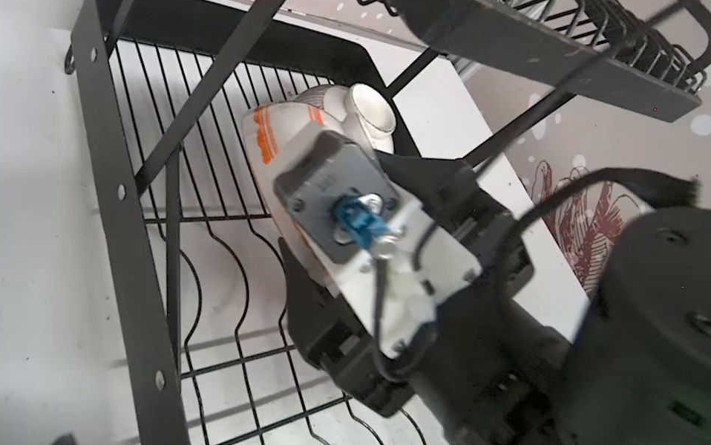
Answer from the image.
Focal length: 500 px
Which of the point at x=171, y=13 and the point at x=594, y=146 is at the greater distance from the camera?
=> point at x=594, y=146
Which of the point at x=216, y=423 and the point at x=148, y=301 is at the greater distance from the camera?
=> point at x=216, y=423
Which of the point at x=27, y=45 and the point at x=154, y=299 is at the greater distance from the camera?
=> point at x=27, y=45
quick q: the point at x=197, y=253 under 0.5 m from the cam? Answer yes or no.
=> yes
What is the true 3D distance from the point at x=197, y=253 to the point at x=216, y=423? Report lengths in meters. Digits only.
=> 0.102
